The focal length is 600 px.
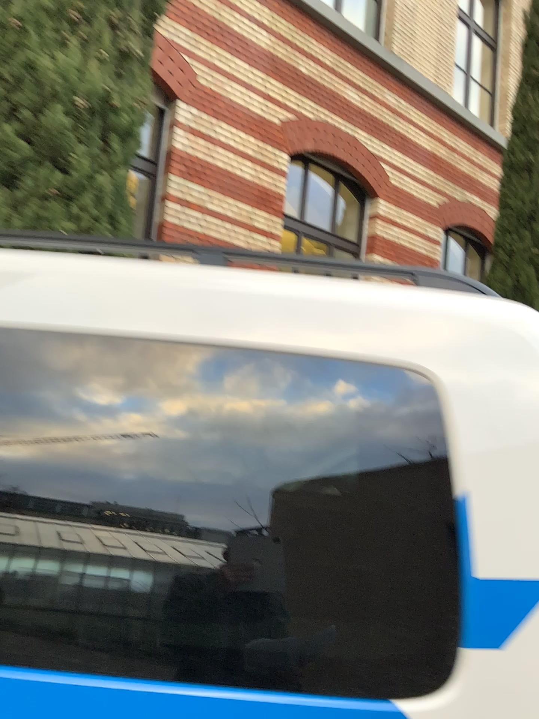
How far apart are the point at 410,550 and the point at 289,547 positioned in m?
0.19

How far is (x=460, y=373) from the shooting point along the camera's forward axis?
103cm

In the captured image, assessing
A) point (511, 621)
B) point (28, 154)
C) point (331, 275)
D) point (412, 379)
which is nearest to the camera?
point (511, 621)

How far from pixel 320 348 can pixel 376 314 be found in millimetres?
121

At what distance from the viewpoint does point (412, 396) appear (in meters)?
1.04

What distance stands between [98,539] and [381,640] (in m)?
0.46

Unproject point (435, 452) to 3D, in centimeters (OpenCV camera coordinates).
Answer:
(27, 16, 97)

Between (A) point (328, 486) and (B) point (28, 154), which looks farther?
(B) point (28, 154)

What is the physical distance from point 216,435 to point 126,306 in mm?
306

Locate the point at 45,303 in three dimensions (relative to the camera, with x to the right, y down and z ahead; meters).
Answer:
(-0.41, -0.09, 1.09)

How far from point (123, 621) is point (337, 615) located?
1.09 feet

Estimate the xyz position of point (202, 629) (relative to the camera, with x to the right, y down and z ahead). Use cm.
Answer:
(-10, 43, 93)

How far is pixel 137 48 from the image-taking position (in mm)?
3773

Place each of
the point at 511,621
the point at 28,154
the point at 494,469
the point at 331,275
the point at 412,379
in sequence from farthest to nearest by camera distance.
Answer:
the point at 28,154
the point at 331,275
the point at 412,379
the point at 494,469
the point at 511,621

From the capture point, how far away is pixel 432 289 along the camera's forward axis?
1125 mm

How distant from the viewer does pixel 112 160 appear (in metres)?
3.63

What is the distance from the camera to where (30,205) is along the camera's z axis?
3.44 meters

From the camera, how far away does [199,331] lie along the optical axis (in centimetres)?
106

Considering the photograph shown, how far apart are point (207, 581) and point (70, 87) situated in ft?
11.1

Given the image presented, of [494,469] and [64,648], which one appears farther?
[494,469]

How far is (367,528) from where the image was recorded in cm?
97

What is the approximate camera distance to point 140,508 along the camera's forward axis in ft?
3.07

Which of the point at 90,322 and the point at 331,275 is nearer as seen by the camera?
the point at 90,322
